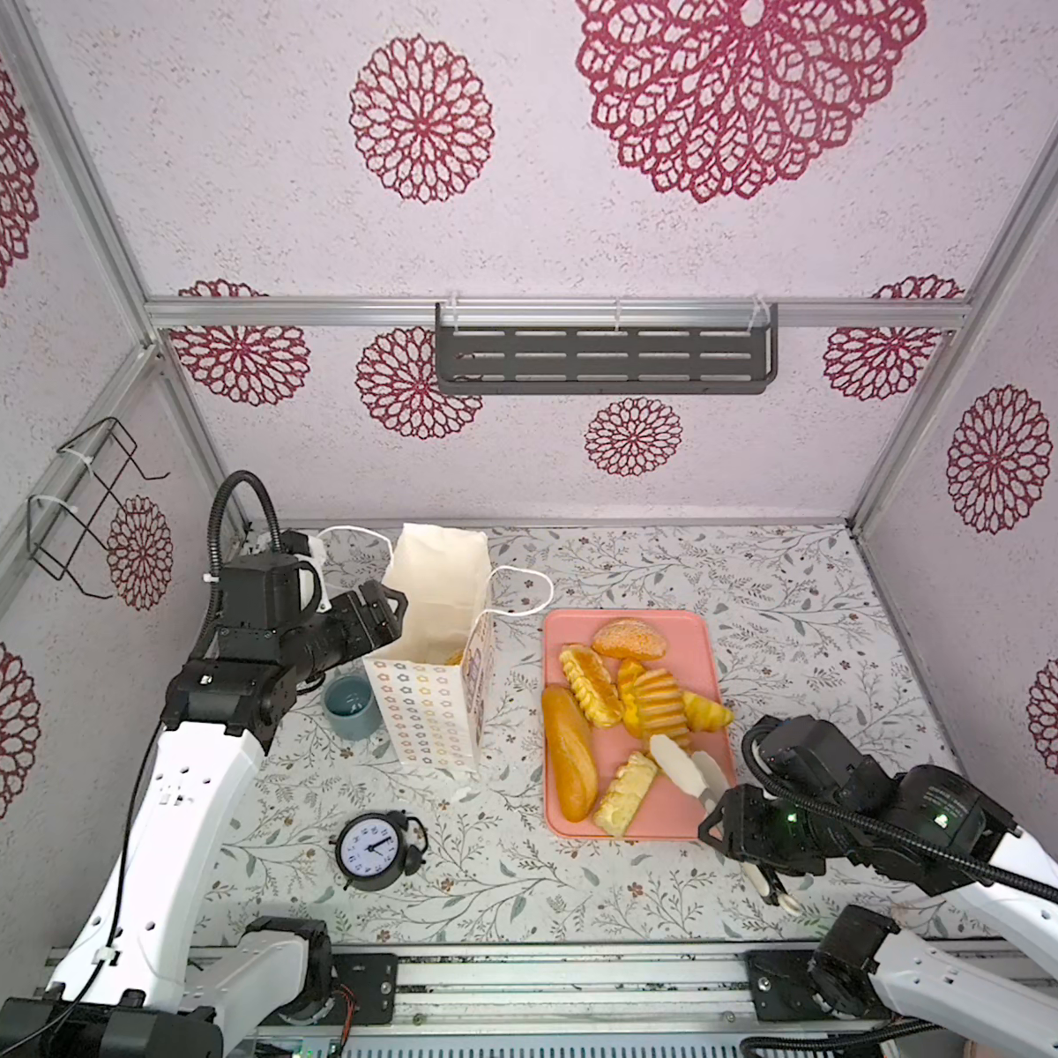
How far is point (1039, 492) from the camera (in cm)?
86.5
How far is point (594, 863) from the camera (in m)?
0.853
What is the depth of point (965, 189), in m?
0.846
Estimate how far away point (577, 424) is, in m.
1.130
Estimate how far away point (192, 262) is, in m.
0.906
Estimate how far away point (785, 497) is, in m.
1.250
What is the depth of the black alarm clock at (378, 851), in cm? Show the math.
Actual size ≈ 9.3 cm
Edges: (378, 812), (378, 890)
Size in the image = 890 - 812 = 78 px
Focal length ≈ 660 px
Distance = focal length × actual size / size in the image = 660 × 9.3 / 78 = 78.7 cm
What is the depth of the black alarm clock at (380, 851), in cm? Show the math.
Actual size ≈ 11.0 cm
Edges: (337, 851), (424, 851)
Size in the image = 424 - 337 = 87 px
Distance = focal length × actual size / size in the image = 660 × 11.0 / 87 = 83.4 cm
